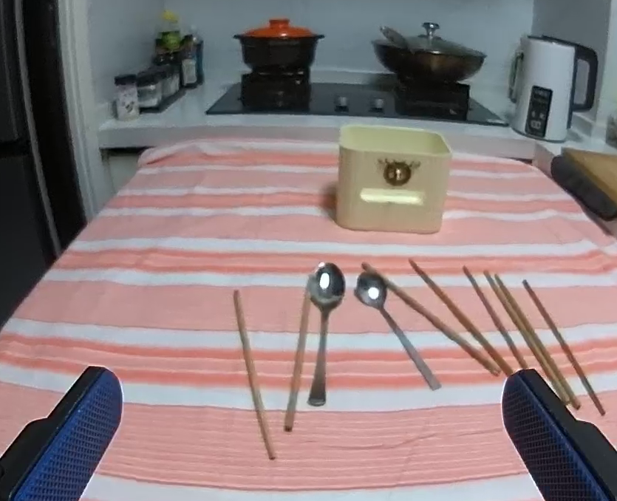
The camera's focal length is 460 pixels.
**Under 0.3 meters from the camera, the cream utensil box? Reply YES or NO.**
NO

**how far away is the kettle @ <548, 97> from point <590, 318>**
~0.582 meters

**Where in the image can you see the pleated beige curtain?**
not in the image

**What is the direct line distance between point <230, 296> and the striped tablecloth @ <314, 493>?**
~0.249 meters

